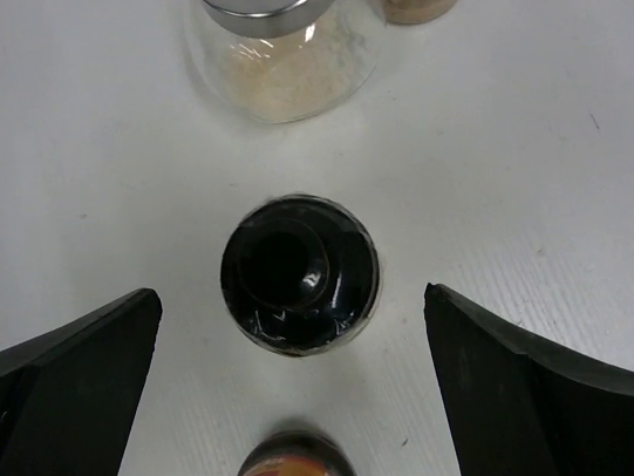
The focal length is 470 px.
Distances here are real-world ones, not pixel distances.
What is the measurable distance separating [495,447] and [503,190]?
0.193 metres

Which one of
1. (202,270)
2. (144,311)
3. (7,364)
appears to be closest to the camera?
(7,364)

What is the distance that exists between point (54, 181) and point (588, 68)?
13.11 inches

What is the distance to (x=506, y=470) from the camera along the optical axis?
9.1cm

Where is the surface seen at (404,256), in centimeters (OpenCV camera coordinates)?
(5.0, 1.0, 26.4)

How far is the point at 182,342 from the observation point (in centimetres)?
27.0

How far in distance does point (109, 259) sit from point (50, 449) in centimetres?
21.2

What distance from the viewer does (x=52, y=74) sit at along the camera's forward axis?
1.001 feet

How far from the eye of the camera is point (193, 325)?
271 millimetres

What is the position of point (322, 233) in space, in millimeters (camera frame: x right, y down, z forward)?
(2, -1, 147)

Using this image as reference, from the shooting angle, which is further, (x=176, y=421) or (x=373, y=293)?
(x=176, y=421)

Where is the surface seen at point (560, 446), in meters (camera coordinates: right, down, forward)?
(0.038, 0.032, 0.072)

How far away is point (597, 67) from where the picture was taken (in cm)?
26.6

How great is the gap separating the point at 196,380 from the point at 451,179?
0.187 meters

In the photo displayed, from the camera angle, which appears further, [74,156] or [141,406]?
[74,156]

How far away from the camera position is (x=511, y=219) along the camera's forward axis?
0.854 feet

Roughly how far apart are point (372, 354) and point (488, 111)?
0.155 m

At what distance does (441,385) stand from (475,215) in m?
0.149

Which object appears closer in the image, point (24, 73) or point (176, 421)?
point (176, 421)

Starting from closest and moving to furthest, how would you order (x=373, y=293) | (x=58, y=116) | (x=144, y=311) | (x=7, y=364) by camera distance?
(x=7, y=364), (x=144, y=311), (x=373, y=293), (x=58, y=116)

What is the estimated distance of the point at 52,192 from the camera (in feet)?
0.962

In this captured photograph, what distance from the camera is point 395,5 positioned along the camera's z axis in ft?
0.878

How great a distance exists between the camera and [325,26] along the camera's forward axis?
0.270 m
